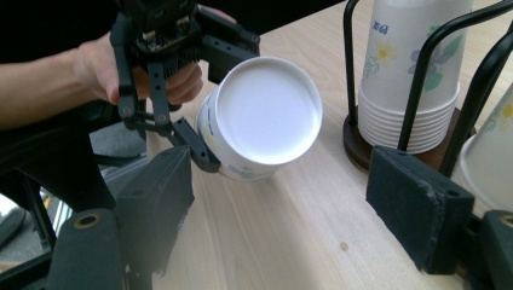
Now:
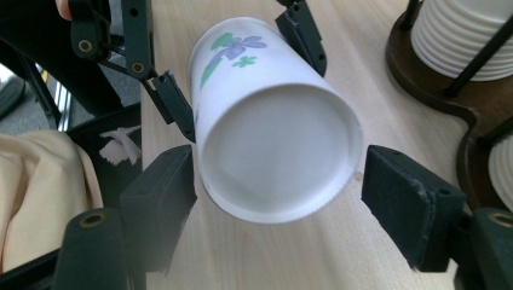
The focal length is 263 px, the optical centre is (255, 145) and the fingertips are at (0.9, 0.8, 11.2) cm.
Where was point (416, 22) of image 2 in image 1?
[358, 119]
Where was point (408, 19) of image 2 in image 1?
[353, 117]
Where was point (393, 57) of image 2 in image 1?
[349, 145]
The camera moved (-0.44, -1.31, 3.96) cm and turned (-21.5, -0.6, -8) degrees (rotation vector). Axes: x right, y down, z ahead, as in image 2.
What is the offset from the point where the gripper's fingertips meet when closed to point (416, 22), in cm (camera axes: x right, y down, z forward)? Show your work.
Same point in image 1: (358, 119)
Lens distortion: small
With the camera's turn undone = (358, 119) rotated by (21.5, 0.6, 8) degrees = (383, 28)
Parallax in x = 383 − 416 = -33 px
Pixels from centre = 383 − 255 = 128 px
Depth = (focal length × move right − pixels from centre × move ahead) / parallax = (263 × (-0.44) − 128 × 3.96) / (-33) = (-115.72 − 506.88) / (-33) = -622.6 / (-33) = 18.9 cm
Right of the camera ≈ 11.7 cm
Down from the camera ≈ -9.0 cm
From the fingertips = (right, down, depth) − fingertips = (11.7, -9.0, 18.9) − (0.9, 0.8, 11.2) = (10.8, -9.8, 7.7) cm
Between the fingers? no
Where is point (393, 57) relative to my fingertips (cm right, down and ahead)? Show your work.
Same point in image 1: (349, 145)
Lens distortion: small
With the camera's turn undone = (349, 145) rotated by (21.5, 0.6, 8) degrees = (365, 56)
Parallax in x = 365 − 393 = -28 px
Pixels from centre = 365 − 255 = 110 px
Depth = (focal length × move right − pixels from centre × move ahead) / parallax = (263 × (-0.44) − 110 × 3.96) / (-28) = (-115.72 − 435.6) / (-28) = -551.32 / (-28) = 19.7 cm
Right of the camera ≈ 10.5 cm
Down from the camera ≈ -6.7 cm
From the fingertips = (right, down, depth) − fingertips = (10.5, -6.7, 19.7) − (0.9, 0.8, 11.2) = (9.6, -7.5, 8.5) cm
Between the fingers? no
